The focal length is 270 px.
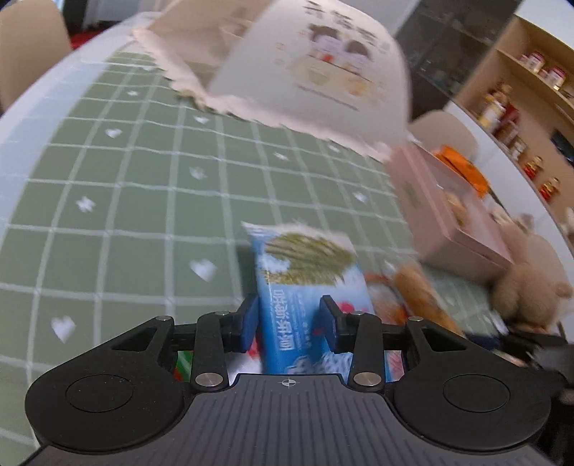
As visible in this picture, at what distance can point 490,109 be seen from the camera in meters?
1.010

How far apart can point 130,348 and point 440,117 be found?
1.544 m

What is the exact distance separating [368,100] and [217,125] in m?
0.265

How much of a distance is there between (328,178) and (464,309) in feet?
0.836

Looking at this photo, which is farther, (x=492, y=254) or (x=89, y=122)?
(x=492, y=254)

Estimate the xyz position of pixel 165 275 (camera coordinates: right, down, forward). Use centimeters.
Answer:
(-8.2, 2.6, 16.6)

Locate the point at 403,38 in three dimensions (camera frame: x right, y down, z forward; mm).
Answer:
(853, -1469, 1441)

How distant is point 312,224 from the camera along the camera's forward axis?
0.850 feet

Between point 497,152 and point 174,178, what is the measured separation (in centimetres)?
137.9

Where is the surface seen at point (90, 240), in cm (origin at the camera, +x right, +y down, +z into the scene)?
(-13.9, 0.3, 15.2)

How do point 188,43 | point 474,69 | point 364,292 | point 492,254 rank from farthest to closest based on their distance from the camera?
1. point 474,69
2. point 188,43
3. point 492,254
4. point 364,292

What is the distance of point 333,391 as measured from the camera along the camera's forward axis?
0.057 meters

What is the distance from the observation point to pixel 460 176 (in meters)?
0.429

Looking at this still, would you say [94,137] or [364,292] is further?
[94,137]

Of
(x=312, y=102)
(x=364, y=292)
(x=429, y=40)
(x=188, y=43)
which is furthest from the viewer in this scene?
(x=429, y=40)

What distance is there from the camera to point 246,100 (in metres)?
0.338

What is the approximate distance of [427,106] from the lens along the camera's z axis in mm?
1358

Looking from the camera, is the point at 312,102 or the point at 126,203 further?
the point at 312,102

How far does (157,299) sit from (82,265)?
2.34 inches

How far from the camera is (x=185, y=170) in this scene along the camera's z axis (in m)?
0.230

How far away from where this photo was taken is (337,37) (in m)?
0.340

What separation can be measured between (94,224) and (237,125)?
0.708 feet

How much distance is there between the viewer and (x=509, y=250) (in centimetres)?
34.5
